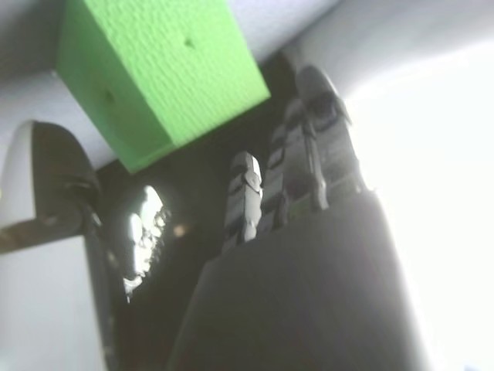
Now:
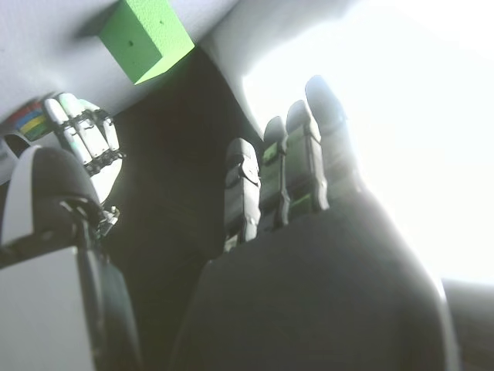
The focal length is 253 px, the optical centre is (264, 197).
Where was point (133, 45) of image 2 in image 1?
[115, 102]
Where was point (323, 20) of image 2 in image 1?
out of view
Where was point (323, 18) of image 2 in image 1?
out of view
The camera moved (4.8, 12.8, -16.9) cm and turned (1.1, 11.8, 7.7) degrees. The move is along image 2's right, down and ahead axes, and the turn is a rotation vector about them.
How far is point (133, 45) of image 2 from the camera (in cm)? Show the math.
In image 1: (115, 102)
Lens distortion: small
Corrected for the turn = (115, 102) rotated by (-1.1, -11.8, -7.7) degrees = (21, 120)
Parallax in x = 21 − 133 = -112 px
Pixels from centre = 21 − 264 = -243 px
Depth = (focal length × move right − pixels from centre × move ahead) / parallax = (253 × 4.8 − (-243) × (-16.9)) / (-112) = (1214.4 − 4106.7) / (-112) = -2892.3 / (-112) = 25.8 cm
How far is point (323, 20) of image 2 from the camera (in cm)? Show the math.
In image 1: out of view, so can't triangulate
Depth by eye ≈ 42.5 cm
